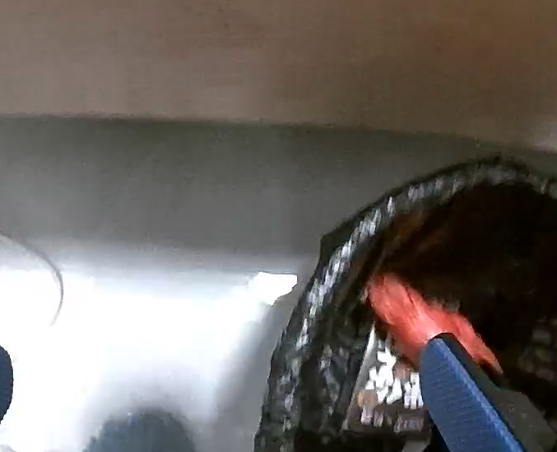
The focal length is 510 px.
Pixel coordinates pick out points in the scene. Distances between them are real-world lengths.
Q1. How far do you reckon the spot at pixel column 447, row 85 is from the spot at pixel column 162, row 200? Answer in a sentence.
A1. The spot at pixel column 447, row 85 and the spot at pixel column 162, row 200 are 14.5 inches apart.

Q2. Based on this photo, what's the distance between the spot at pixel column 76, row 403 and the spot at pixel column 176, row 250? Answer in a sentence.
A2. From the spot at pixel column 76, row 403 to the spot at pixel column 176, row 250 it is 8.0 inches.

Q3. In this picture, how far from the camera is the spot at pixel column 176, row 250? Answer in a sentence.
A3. In camera coordinates, the spot at pixel column 176, row 250 has a depth of 20.8 inches.

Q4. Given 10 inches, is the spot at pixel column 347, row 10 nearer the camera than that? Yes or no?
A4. Yes.

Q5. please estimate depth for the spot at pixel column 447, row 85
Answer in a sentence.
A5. The distance between the lens and the spot at pixel column 447, row 85 is 9.3 inches.

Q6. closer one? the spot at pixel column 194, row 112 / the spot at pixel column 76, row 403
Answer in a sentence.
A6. Of the spot at pixel column 194, row 112 and the spot at pixel column 76, row 403, the lower depth value goes to the spot at pixel column 194, row 112.

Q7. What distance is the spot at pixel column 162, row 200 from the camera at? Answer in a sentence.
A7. From the lens, the spot at pixel column 162, row 200 is about 21.1 inches away.

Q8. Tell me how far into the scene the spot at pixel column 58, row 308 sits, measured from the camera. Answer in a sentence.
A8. The camera is separated from the spot at pixel column 58, row 308 by 20.0 inches.

